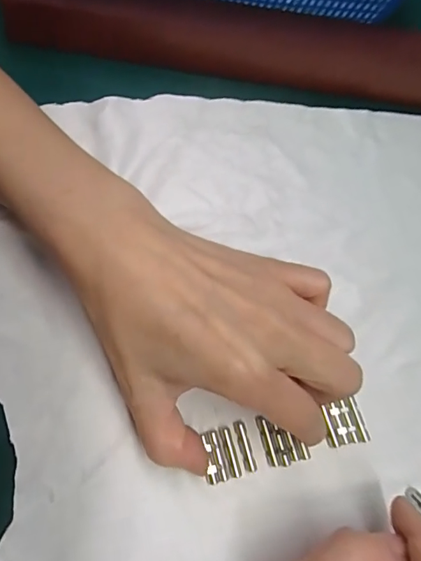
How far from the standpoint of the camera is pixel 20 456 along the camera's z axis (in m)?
0.202

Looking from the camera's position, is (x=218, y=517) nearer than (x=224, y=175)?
Yes

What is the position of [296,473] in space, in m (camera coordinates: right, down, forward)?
(0.036, 0.083, 0.230)

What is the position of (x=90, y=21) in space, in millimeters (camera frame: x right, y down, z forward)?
(-70, -153, 224)

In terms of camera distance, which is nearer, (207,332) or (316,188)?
(207,332)

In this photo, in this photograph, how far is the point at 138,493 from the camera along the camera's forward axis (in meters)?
0.214

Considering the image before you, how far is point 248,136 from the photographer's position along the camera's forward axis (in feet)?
0.866

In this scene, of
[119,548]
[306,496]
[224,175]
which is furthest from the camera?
[224,175]

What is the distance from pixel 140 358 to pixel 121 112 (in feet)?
0.491

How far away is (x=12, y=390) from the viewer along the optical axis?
20.7 cm

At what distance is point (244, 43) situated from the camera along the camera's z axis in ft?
0.821

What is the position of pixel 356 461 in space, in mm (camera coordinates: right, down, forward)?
(65, 79, 238)

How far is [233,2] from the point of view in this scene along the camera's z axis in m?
0.244

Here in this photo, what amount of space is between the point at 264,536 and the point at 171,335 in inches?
4.18

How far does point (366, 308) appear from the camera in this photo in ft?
0.839

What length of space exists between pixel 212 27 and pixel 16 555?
27.8cm

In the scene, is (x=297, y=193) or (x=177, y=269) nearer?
(x=177, y=269)

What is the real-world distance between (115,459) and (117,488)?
0.011 metres

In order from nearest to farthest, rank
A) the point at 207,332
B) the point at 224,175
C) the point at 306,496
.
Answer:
the point at 207,332 → the point at 306,496 → the point at 224,175

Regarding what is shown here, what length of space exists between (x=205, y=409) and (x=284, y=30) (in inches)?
8.57

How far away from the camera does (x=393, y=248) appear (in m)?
0.268

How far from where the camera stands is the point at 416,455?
24.6 centimetres

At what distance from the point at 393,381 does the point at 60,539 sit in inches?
6.82
